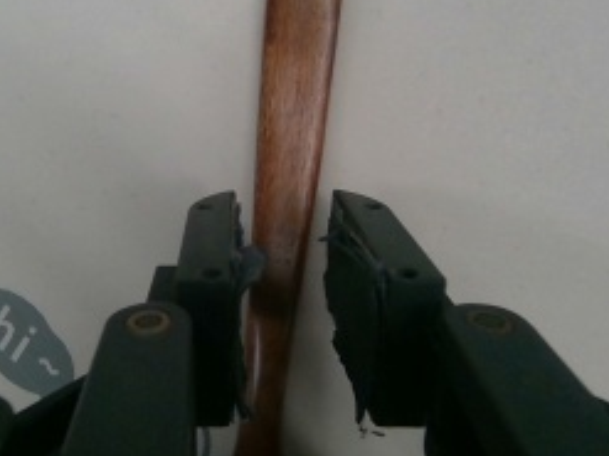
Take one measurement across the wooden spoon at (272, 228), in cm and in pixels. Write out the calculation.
True span ≈ 1.3 cm
Edges: (251, 226), (310, 232)
Span in pixels = sqrt((310 - 251)^2 + (232 - 226)^2) = 59 px
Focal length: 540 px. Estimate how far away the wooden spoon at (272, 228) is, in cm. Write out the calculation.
Distance = focal length * true span / span in pixels = 540 * 1.3 / 59 = 11.9 cm
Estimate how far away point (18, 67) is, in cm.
13.6
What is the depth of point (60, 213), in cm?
13.3
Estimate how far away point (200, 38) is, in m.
0.127
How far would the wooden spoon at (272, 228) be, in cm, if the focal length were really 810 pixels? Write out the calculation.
Distance = focal length * true span / span in pixels = 810 * 1.3 / 59 = 17.8 cm
